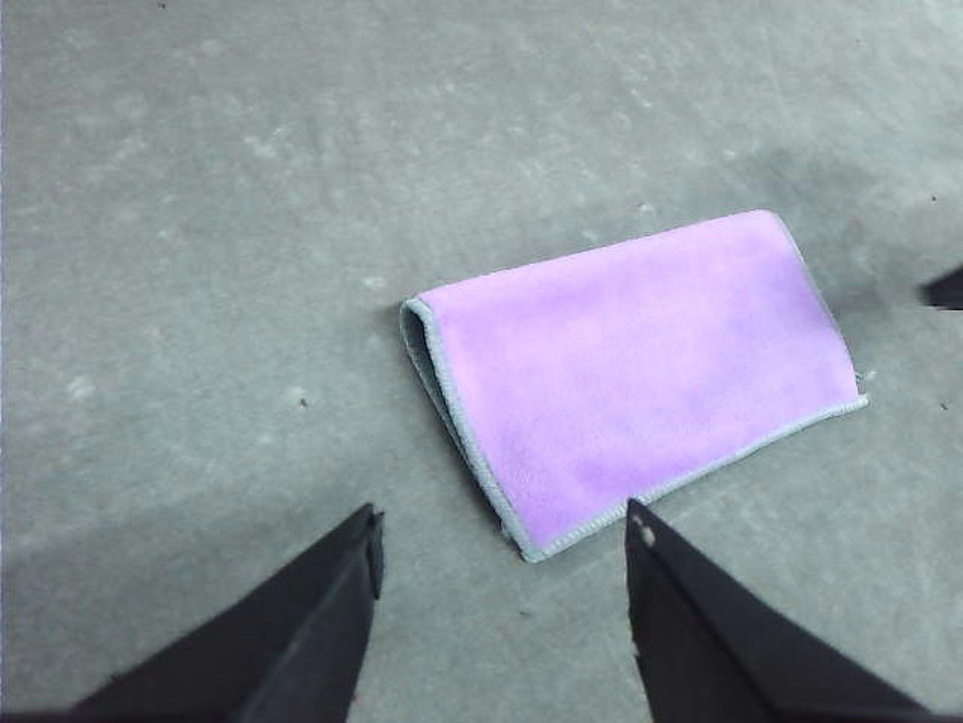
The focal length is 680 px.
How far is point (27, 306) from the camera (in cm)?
27.0
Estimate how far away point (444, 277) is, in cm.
33.7
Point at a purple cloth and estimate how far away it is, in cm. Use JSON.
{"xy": [596, 377], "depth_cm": 32.2}
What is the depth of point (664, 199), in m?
0.415
